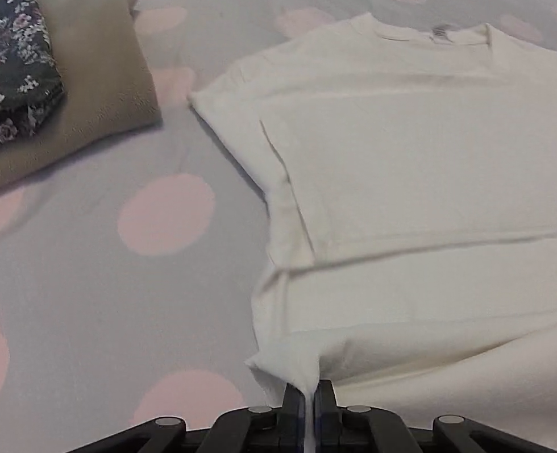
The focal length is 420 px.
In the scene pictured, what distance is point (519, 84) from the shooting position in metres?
0.404

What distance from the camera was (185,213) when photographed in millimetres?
292

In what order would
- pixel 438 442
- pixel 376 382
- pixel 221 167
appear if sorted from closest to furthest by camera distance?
pixel 438 442 → pixel 376 382 → pixel 221 167

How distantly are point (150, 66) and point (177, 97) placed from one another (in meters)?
0.070

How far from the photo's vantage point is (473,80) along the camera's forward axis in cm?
39.4

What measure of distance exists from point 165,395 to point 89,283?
93mm

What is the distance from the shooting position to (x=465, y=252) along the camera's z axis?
0.921 feet

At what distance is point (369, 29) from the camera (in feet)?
1.360

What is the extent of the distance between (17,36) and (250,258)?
294 millimetres

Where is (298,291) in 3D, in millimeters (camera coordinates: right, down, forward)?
(12, 40, 260)

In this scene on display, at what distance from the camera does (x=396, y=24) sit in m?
0.457

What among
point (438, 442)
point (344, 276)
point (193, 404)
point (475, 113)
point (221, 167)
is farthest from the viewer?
point (475, 113)

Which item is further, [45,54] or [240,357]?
[45,54]

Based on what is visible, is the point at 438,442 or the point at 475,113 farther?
the point at 475,113

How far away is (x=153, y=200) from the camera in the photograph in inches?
11.74

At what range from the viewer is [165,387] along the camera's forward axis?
0.746 feet

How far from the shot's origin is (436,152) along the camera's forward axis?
0.333m

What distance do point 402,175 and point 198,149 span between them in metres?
0.158

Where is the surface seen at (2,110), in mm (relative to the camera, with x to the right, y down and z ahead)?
(-212, -97, 269)

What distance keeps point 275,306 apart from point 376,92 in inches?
9.05

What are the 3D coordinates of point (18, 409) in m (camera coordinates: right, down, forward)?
(-0.169, 0.108, 0.215)

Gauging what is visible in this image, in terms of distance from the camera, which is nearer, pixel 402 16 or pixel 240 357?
pixel 240 357

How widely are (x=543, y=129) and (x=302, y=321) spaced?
323 millimetres
